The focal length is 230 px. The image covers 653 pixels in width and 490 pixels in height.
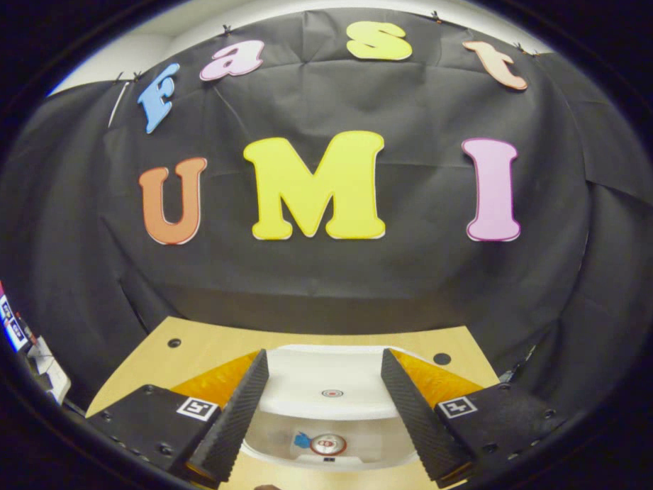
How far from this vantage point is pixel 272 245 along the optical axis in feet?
1.967

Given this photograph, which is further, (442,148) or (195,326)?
(195,326)

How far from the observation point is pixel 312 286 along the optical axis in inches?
24.26

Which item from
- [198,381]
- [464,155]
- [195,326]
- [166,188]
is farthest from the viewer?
[195,326]

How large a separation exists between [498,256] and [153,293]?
124.0 centimetres

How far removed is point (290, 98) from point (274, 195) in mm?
306

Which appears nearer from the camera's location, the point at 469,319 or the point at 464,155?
the point at 464,155

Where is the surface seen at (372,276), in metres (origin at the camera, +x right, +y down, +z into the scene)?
(0.122, 0.093, 0.586)

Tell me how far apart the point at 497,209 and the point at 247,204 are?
2.155 feet

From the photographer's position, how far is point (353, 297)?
608mm

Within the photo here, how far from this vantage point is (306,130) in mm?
489

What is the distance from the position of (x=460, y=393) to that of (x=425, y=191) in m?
0.516

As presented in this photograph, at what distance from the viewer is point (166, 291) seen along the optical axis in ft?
2.256

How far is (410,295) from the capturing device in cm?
58.4

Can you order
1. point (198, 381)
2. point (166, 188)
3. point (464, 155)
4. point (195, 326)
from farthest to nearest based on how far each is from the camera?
point (195, 326), point (166, 188), point (464, 155), point (198, 381)

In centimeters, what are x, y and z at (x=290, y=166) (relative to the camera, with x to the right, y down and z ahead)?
(-8.8, -21.8, 52.2)

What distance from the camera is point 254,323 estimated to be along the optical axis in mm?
689

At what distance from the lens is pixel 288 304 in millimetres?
638

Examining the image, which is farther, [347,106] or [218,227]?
[218,227]

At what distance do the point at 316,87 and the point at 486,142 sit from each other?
0.463 meters

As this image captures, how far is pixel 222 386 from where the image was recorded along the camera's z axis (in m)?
0.085

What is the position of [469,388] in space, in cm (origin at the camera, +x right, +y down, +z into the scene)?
(7.2, 7.9, 7.2)

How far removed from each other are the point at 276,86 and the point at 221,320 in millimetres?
861
